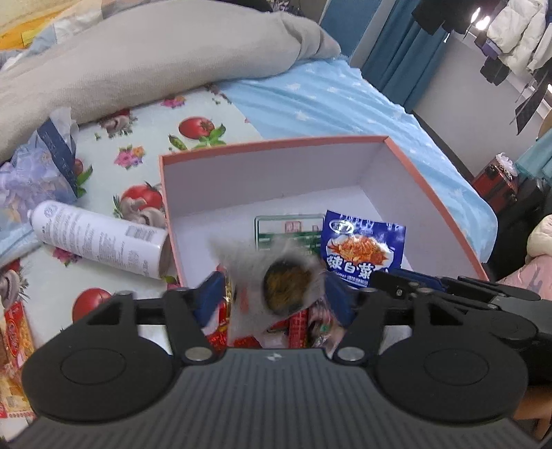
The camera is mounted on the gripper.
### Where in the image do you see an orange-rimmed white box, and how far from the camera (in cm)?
[276, 143], 30.0 centimetres

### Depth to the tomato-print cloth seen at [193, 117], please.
45.6 centimetres

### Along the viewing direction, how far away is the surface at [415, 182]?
33.6 centimetres

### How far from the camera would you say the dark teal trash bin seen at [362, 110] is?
I can't see the dark teal trash bin here.

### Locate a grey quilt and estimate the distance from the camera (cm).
[155, 55], 42.9 centimetres

